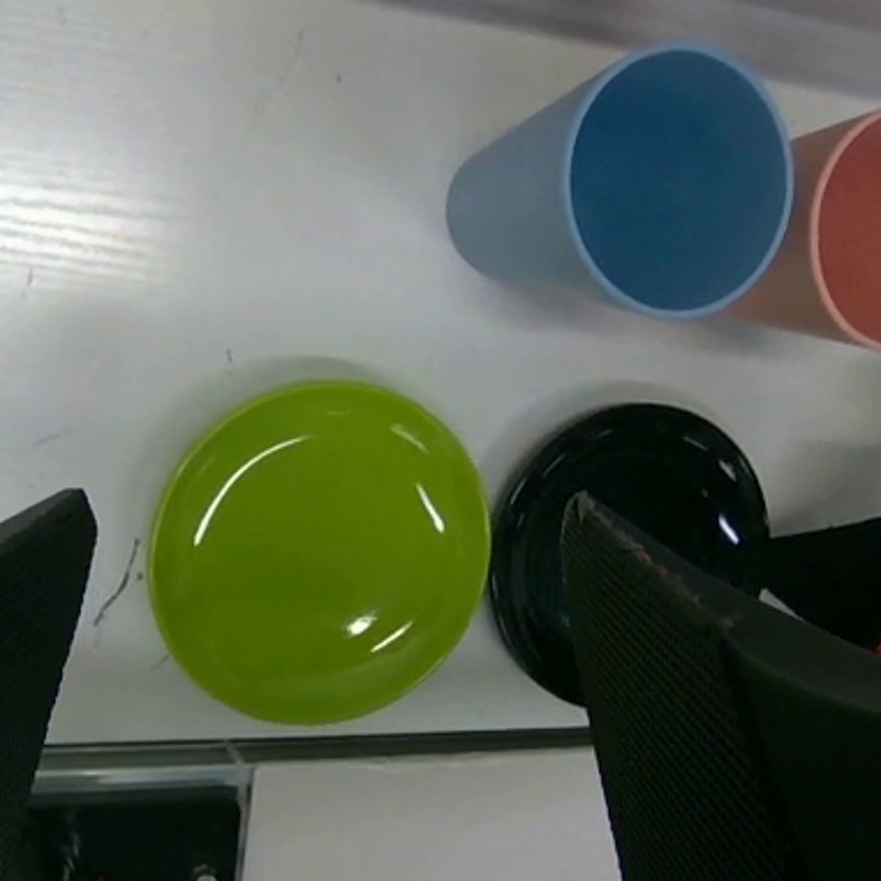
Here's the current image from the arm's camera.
Which side of the fingers is the lime plate at (320,546) on, and how far over? Give it in millimeters. Roughly is fine. Answer in JSON. Count right as positive. -> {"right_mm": -12}
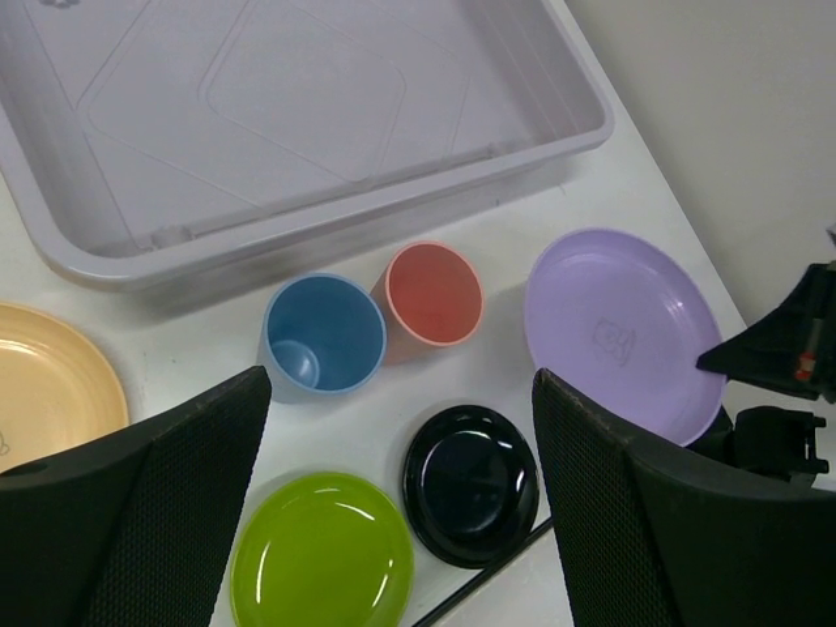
Which side of the fingers is the black plate at (470,483) on, and how far over? Give it in millimeters. Roughly is fine. Answer in JSON. Count right as positive. -> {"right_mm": 56}
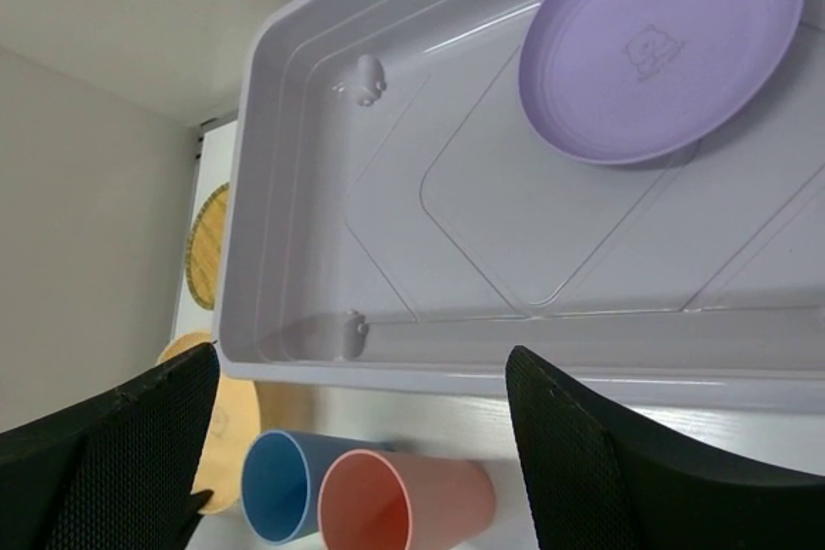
Which side of the fingers is the lilac plate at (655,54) on, and how far over? Give it in millimeters. Roughly is fine. Answer in JSON. Use signs: + is right. -> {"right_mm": 212}
